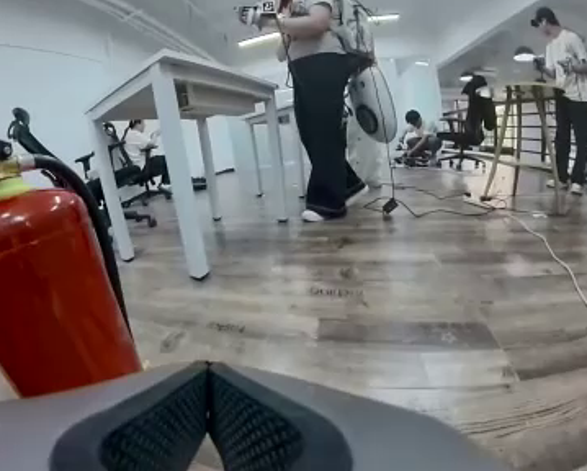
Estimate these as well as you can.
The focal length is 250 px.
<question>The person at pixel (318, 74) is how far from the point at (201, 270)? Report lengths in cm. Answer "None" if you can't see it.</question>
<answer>107.2</answer>
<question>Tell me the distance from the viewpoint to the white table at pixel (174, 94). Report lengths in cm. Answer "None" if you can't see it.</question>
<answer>64.7</answer>
